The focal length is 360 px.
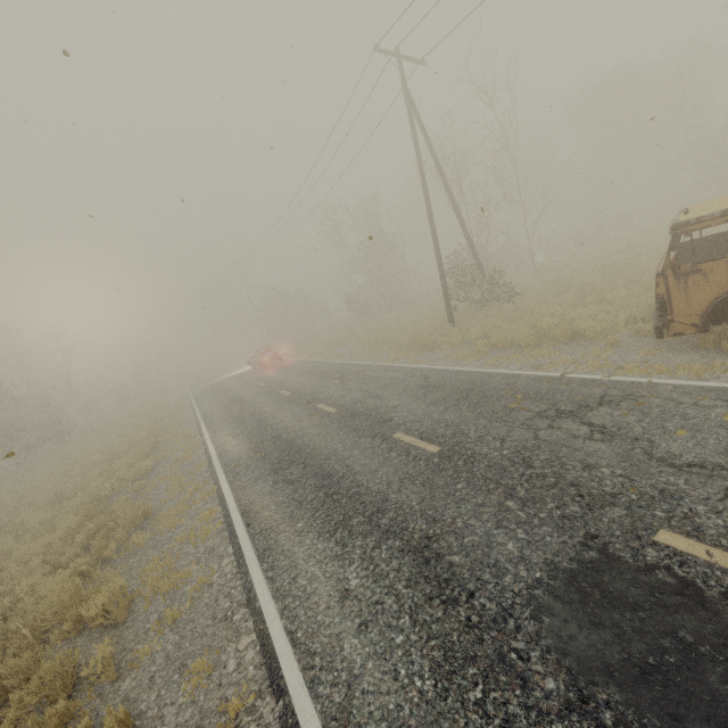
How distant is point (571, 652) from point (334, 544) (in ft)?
10.7

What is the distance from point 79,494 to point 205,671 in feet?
39.9

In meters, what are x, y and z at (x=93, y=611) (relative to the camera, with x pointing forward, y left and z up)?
(5.64, 4.19, -3.83)

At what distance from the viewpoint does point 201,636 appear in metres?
5.03

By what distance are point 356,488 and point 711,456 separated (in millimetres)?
5011

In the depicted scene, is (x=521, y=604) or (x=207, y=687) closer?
(x=521, y=604)

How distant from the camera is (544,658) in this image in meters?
3.07

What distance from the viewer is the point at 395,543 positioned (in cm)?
499

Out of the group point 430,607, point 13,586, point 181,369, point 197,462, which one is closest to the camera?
point 430,607

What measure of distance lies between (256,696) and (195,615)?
2.08 m

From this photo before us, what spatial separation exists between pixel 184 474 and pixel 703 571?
12.3m

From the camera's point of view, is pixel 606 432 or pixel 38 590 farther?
pixel 38 590

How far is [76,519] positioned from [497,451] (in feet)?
37.2

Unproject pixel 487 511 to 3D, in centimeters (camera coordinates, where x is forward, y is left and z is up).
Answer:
(488, -165, -197)

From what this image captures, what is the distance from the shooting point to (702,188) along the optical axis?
24.3 meters

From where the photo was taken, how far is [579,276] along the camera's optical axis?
56.1ft

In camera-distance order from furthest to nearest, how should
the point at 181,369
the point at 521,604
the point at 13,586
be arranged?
the point at 181,369, the point at 13,586, the point at 521,604

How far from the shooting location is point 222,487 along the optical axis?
924cm

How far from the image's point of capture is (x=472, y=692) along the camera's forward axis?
3049mm

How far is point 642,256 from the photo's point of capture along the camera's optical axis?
16250mm

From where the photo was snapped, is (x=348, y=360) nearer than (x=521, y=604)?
No

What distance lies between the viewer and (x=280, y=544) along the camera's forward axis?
6023 millimetres
